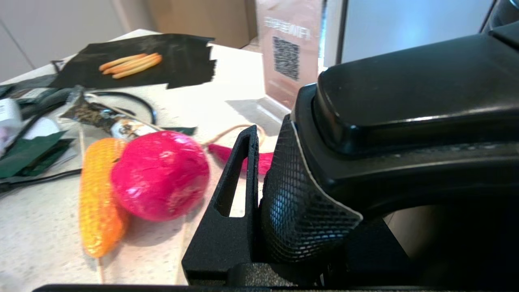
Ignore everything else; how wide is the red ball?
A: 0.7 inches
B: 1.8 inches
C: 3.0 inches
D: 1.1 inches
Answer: C
